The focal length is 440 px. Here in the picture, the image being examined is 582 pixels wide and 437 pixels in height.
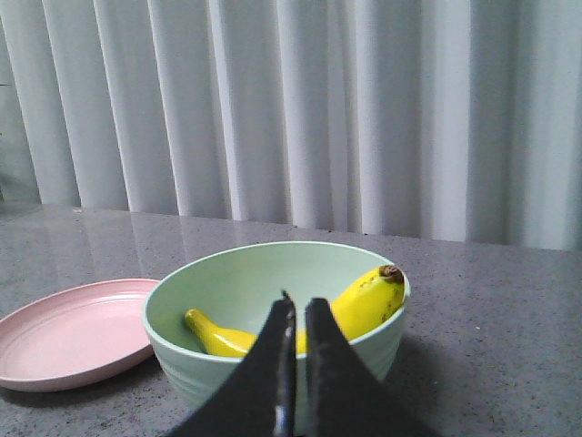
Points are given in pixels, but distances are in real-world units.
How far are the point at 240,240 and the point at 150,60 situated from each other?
1.359 feet

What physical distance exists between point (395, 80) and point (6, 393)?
60.4 centimetres

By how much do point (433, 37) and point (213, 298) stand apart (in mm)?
482

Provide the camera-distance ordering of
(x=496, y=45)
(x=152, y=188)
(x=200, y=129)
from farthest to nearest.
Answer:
(x=152, y=188) → (x=200, y=129) → (x=496, y=45)

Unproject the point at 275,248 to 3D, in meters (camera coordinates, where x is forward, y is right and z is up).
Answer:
(0.428, -0.019, -0.038)

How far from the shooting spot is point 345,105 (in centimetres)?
72.1

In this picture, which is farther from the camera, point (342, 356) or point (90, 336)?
point (90, 336)

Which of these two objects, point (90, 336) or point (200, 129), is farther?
point (200, 129)

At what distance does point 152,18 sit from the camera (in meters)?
0.821

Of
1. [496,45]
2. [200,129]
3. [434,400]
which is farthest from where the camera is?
[200,129]

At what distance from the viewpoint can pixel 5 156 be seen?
1.186 m

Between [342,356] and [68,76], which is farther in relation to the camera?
[68,76]

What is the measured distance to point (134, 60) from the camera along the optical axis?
0.892 m

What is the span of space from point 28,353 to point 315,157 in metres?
0.492

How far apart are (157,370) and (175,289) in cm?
8.7

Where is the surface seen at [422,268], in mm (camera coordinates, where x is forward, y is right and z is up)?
(585, 168, -77)

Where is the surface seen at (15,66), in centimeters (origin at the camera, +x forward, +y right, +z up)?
(104.0, -64.8, 32.9)

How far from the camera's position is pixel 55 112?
105.0 cm

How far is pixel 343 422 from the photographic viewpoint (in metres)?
0.064

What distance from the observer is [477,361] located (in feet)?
1.262

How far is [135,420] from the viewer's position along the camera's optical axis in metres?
0.346

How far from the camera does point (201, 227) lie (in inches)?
33.52

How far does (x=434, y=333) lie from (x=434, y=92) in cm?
37.3
